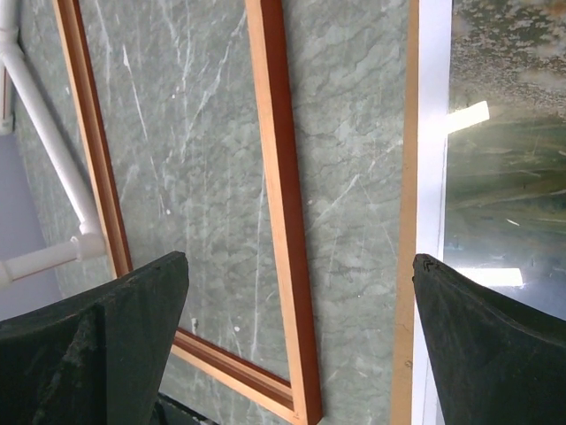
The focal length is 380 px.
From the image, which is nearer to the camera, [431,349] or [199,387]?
[431,349]

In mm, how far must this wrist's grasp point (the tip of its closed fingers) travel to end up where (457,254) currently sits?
102

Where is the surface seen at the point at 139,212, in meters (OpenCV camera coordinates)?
(-0.169, -0.001, 0.467)

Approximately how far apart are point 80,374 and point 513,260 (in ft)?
0.608

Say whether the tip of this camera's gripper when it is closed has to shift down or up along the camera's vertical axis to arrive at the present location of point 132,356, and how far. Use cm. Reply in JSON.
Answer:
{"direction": "down", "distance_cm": 2.1}

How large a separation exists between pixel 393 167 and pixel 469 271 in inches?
2.78

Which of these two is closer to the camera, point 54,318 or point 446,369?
point 54,318

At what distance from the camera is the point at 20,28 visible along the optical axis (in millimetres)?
600

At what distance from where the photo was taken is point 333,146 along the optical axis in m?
0.246

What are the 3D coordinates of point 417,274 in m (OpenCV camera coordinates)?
(0.049, 0.022, 0.137)

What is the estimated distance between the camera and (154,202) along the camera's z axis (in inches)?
17.14

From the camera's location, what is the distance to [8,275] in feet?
1.462

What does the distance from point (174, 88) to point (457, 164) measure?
26.6 cm

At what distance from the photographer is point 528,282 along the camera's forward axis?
179 mm

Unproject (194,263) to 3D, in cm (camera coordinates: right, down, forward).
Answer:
(-9.1, 5.3, 40.6)

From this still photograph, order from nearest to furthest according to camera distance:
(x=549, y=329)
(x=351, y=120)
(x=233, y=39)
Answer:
(x=549, y=329) → (x=351, y=120) → (x=233, y=39)

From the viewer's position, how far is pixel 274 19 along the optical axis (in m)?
0.247

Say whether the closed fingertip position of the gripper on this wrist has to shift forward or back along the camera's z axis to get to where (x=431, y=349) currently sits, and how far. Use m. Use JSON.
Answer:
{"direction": "back", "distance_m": 0.028}

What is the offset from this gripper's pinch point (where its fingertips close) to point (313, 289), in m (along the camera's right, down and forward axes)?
(0.017, 0.040, 0.140)

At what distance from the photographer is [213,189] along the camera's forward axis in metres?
0.350

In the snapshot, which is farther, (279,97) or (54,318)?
(279,97)

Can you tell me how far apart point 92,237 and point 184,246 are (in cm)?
17.5

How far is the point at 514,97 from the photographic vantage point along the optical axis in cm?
16.5

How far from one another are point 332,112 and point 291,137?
0.036 m

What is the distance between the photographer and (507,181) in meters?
0.175

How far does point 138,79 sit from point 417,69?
30.3 centimetres

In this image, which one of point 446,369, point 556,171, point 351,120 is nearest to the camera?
point 446,369
